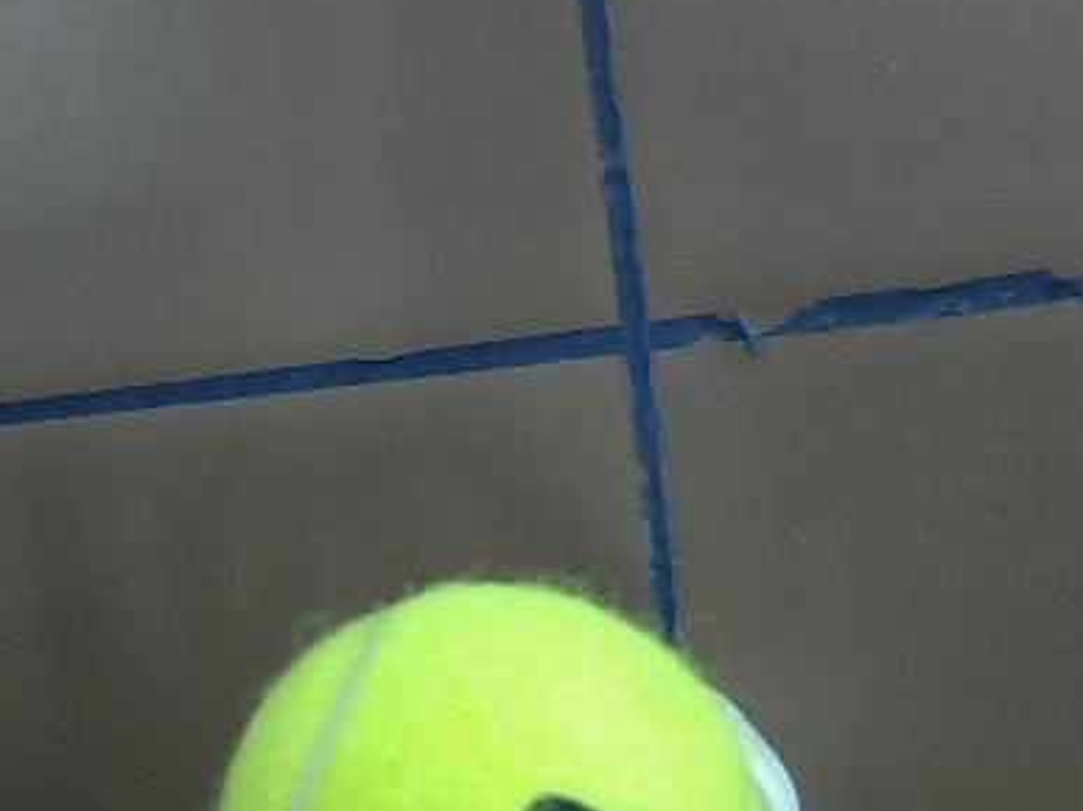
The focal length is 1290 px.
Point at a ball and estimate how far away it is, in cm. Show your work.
Location: (488, 739)
Edges: (242, 741), (740, 741)
Size in pixels = 740 − 242 = 498 px
Actual size ≈ 5.5 cm
Depth = focal length × actual size ÷ size in pixels = 1290 × 5.5 ÷ 498 = 14.2 cm
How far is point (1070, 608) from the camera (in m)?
0.36
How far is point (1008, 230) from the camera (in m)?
0.38
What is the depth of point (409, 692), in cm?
13.8
